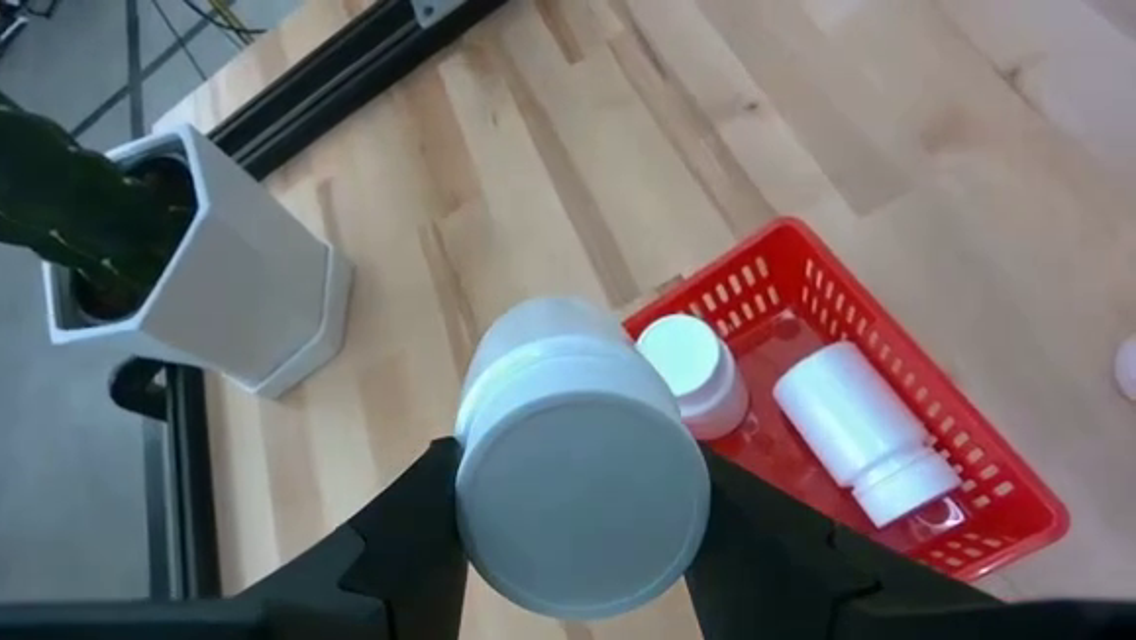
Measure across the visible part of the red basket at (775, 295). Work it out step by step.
Actual span ≈ 15.3 cm
Edge pixels: (700, 271), (979, 574)
Apparent span = sqrt((979 - 700)^2 + (574 - 271)^2) = 412 px
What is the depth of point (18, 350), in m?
2.247
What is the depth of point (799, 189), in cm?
33.5
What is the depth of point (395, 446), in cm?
40.4
